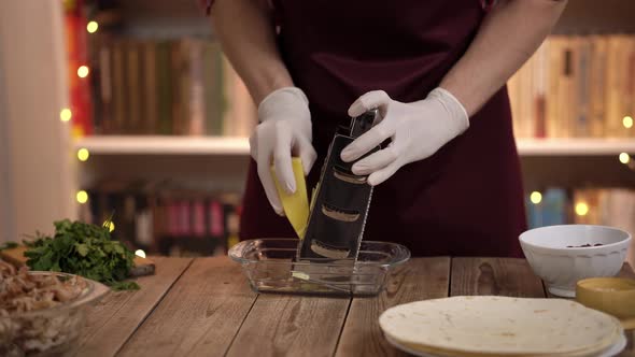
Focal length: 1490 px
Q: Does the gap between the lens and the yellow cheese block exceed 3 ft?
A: Yes
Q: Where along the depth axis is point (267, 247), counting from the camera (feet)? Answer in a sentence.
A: The depth is 7 ft.
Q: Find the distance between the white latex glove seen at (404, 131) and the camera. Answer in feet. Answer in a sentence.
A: I'd estimate 7 ft.
